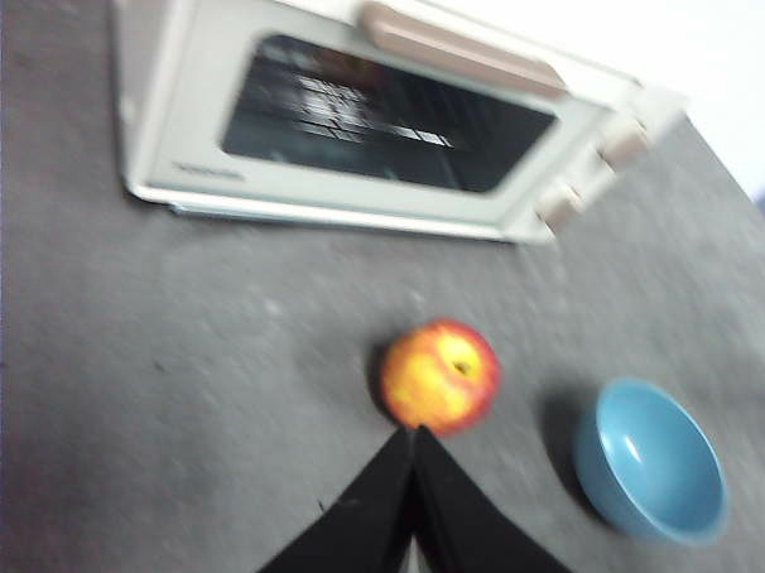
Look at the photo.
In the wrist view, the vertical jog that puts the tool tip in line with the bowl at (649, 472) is 22.3 cm down.
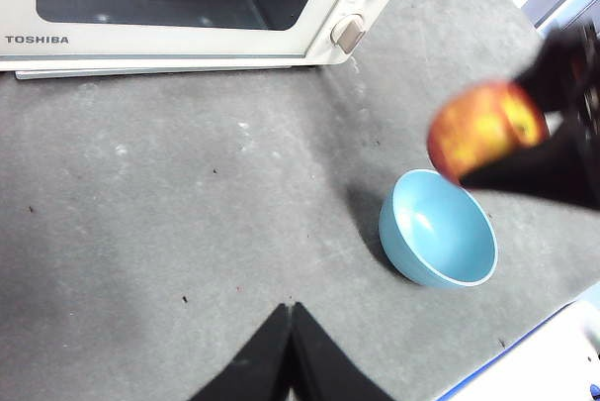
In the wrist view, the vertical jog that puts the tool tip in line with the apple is 2.3 cm up.
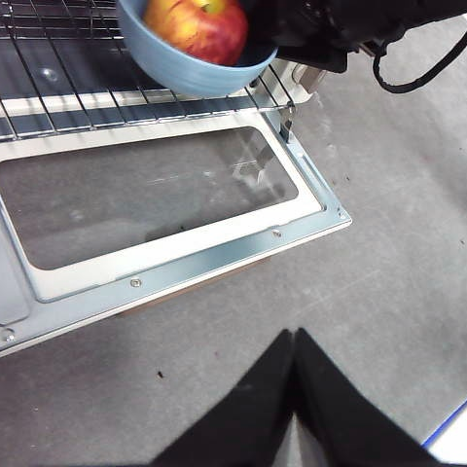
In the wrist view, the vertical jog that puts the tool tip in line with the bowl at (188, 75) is 6.6 cm up.
